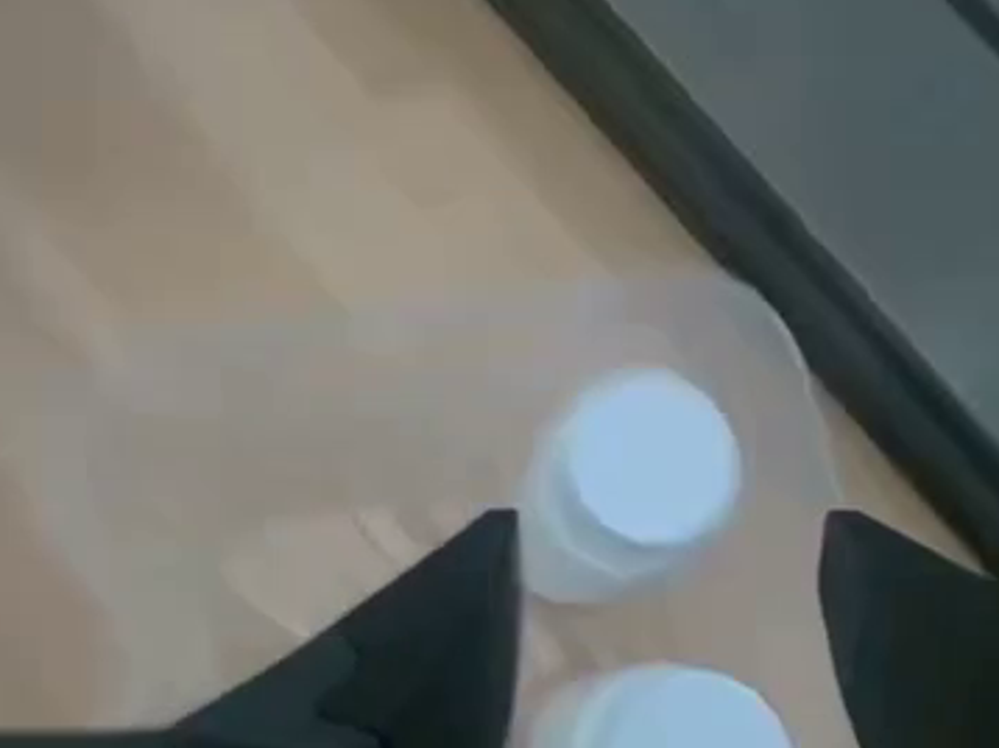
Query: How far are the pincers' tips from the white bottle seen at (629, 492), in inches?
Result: 2.5 in
